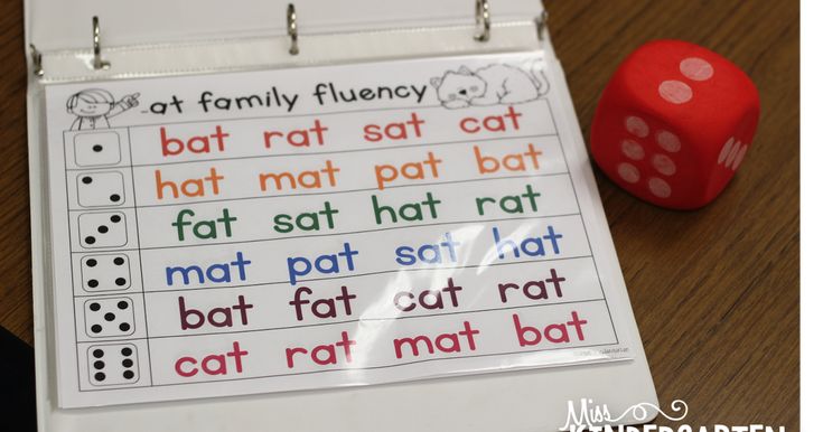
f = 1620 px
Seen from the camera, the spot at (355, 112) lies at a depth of 86.0cm.
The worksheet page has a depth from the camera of 81.8cm.
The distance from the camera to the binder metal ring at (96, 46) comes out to 86.4cm.
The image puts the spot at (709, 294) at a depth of 82.4cm.
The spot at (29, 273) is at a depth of 80.7cm.
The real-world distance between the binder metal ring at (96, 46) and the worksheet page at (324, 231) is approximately 16.4cm.
